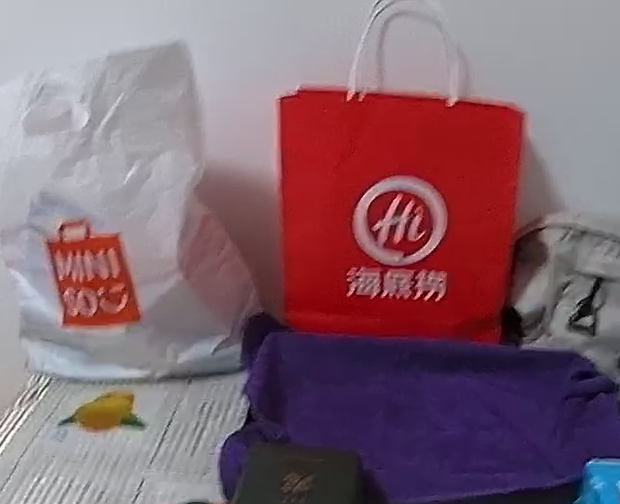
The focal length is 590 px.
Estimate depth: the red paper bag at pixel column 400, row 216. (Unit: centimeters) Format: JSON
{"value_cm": 56.4}
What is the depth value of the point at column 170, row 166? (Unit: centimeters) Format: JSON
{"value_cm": 49.3}
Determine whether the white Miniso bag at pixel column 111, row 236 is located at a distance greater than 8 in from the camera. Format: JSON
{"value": true}
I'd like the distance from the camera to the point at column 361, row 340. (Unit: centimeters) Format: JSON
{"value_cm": 58.9}
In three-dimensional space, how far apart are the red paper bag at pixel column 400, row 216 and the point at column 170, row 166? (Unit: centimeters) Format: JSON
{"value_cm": 21.8}
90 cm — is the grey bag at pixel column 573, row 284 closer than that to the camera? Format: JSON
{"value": true}
